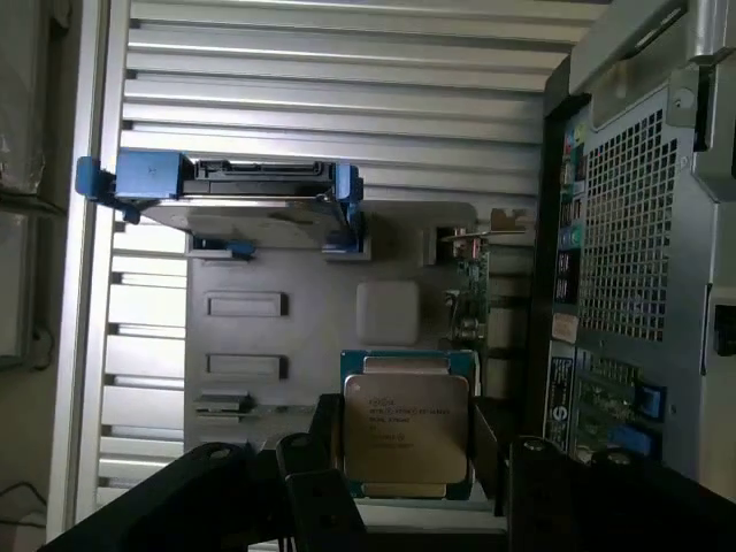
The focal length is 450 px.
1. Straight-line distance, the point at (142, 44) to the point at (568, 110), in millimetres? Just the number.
325
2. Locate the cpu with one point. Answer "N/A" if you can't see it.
(406, 428)
